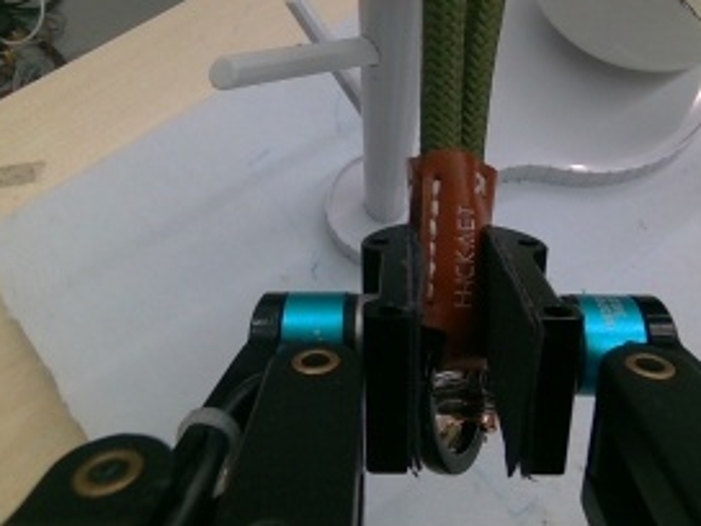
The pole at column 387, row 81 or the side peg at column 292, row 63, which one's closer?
The side peg is closer.
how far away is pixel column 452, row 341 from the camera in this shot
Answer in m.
0.098m from the camera.
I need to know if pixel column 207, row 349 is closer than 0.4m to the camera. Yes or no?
yes
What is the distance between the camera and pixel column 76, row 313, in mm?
278mm from the camera.
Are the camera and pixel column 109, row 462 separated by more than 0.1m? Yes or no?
no
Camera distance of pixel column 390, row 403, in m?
Close to 0.081m.
